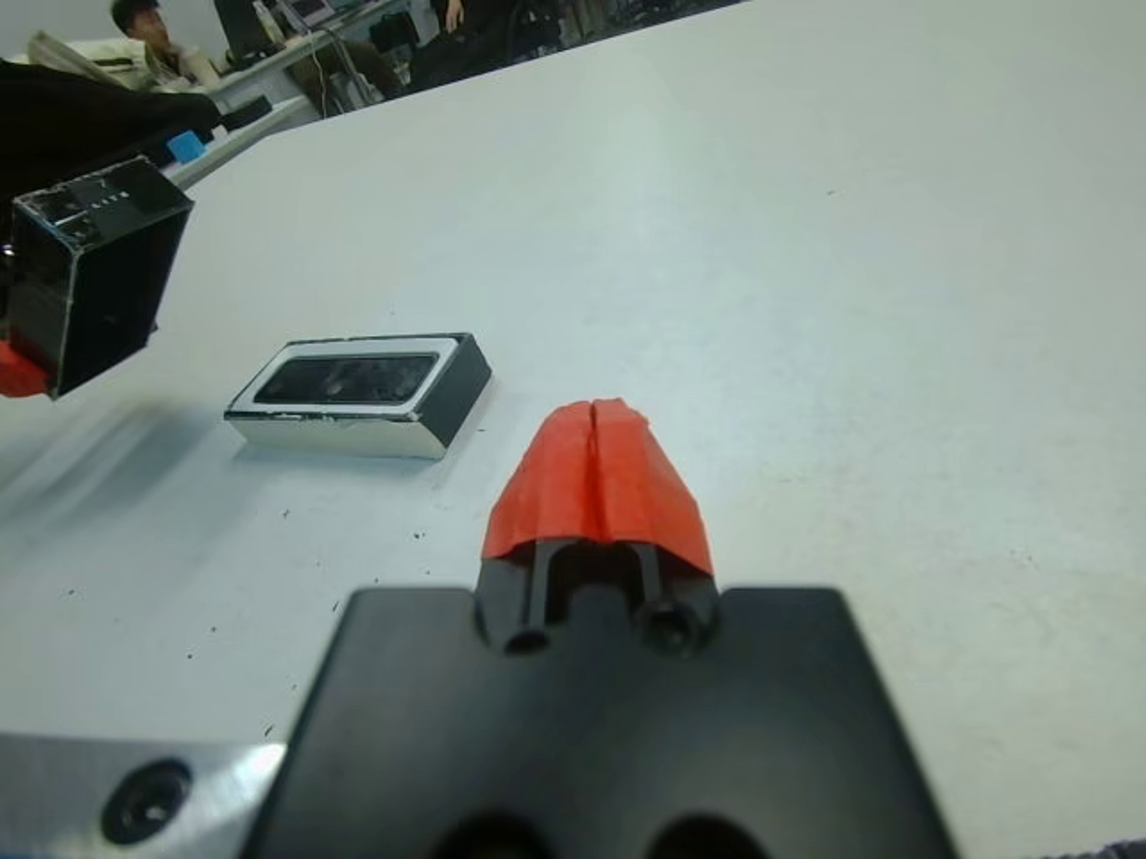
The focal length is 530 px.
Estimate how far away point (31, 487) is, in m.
0.280
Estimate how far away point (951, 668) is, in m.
0.111
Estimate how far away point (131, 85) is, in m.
1.015
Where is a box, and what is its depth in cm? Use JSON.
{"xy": [360, 394], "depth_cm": 20.4}
